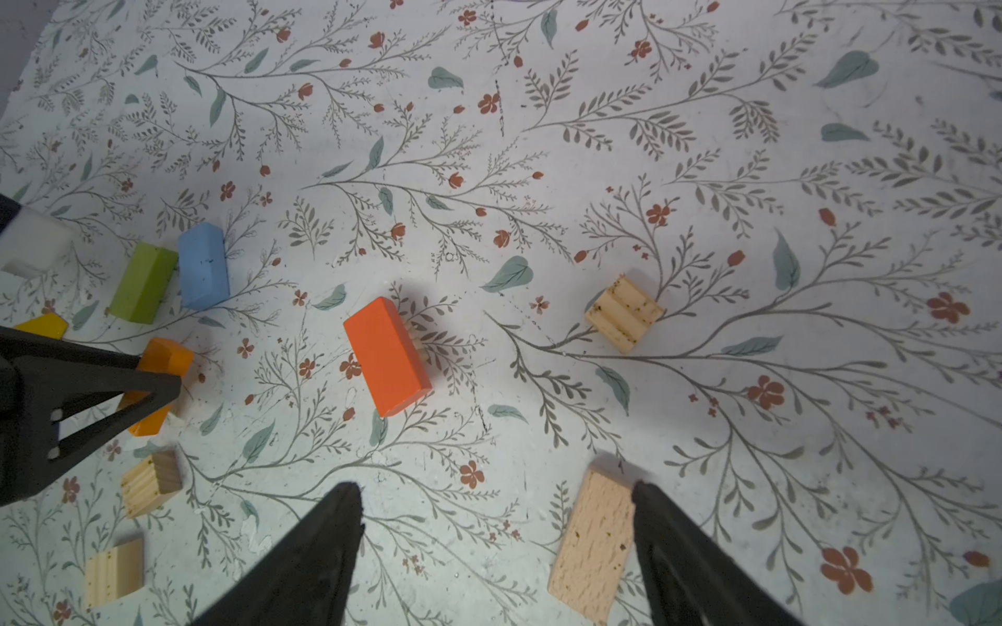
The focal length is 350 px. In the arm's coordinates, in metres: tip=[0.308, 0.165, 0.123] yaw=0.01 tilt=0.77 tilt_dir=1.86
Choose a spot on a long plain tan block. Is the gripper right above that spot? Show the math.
Long plain tan block: at (594, 541)
Going straight down, the gripper lands at: (545, 453)
Gap right in the picture ≈ 0.025 m
Gap up in the picture ≈ -0.036 m
Picture right, in the arm's axes = (cos(yaw), sin(yaw)) = (cos(0.01), sin(0.01)) = (1.000, 0.010)
Picture up, in the arm's axes = (-sin(yaw), cos(yaw)) = (-0.010, 1.000)
Move = gap right × picture right + gap up × picture up = 0.025 × (1.000, 0.010) + (-0.036) × (-0.010, 1.000) = (0.025, -0.036) m
New position = tip + move = (0.308, 0.165) + (0.025, -0.036) = (0.333, 0.129) m
Length of the move = √(0.025² + (-0.036)²) = 0.044 m
Lined up (within 0.02 m)? 0.044 ≥ 0.02, so no
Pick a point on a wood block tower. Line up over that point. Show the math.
Wood block tower: at (388, 355)
Going straight down, the gripper lands at: (545, 453)
Gap right in the picture ≈ -0.083 m
Gap up in the picture ≈ 0.052 m
Picture right, in the arm's axes = (cos(yaw), sin(yaw)) = (cos(0.01), sin(0.01)) = (1.000, 0.010)
Picture up, in the arm's axes = (-sin(yaw), cos(yaw)) = (-0.010, 1.000)
Move = gap right × picture right + gap up × picture up = -0.083 × (1.000, 0.010) + 0.052 × (-0.010, 1.000) = (-0.084, 0.051) m
New position = tip + move = (0.308, 0.165) + (-0.084, 0.051) = (0.224, 0.216) m
Length of the move = √((-0.084)² + 0.051²) = 0.098 m
Lined up before moving (within 0.02 m)? 0.098 ≥ 0.02, so no
